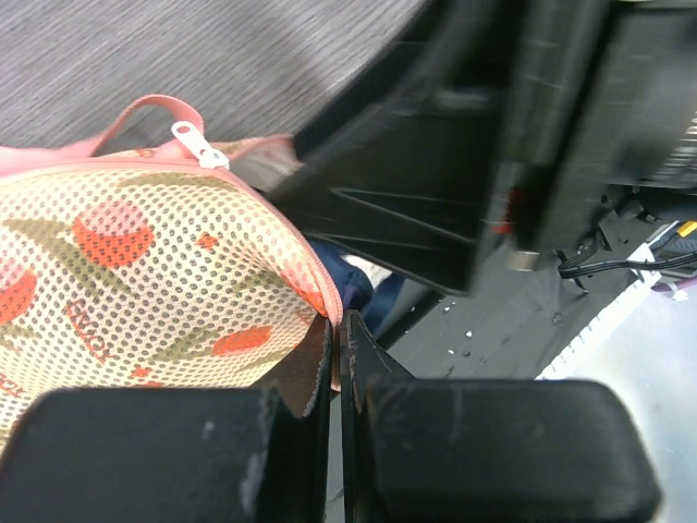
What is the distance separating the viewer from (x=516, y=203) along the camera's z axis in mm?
129

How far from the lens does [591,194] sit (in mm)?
106

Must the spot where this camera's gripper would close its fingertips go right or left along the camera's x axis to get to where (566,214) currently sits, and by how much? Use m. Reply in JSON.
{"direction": "right", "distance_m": 0.060}

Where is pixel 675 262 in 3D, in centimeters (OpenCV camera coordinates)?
(27.1, -0.2, 35.1)

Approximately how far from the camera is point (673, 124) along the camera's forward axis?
0.097 m

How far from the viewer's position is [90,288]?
0.140m

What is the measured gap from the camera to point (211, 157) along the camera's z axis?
0.482 feet

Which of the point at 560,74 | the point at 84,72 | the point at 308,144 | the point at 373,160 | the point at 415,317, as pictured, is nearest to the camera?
the point at 560,74

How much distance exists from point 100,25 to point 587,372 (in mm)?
409

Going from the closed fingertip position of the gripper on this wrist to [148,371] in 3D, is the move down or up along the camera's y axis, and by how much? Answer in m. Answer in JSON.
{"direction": "down", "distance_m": 0.020}

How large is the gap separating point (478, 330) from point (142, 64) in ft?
0.880

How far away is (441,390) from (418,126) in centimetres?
8.4

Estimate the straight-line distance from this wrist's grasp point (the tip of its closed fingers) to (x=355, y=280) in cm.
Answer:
5.6

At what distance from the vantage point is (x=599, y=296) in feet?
1.103

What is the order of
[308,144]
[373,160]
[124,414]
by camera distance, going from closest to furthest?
[124,414] < [373,160] < [308,144]

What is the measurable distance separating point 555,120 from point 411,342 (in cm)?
22.6

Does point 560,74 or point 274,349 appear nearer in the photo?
point 560,74

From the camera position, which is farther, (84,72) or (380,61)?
(84,72)

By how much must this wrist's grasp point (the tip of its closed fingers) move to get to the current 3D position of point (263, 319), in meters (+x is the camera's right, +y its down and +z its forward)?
(-0.027, 0.001, -0.001)

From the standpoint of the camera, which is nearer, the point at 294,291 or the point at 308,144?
the point at 294,291

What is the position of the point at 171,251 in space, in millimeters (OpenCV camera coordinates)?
(-57, -4, 136)

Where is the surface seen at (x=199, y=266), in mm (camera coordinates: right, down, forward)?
(-48, 1, 137)

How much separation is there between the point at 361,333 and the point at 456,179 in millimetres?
49

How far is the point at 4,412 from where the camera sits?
167mm

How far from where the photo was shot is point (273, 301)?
145mm

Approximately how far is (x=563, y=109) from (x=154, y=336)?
13.7 cm

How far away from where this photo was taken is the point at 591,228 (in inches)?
12.43
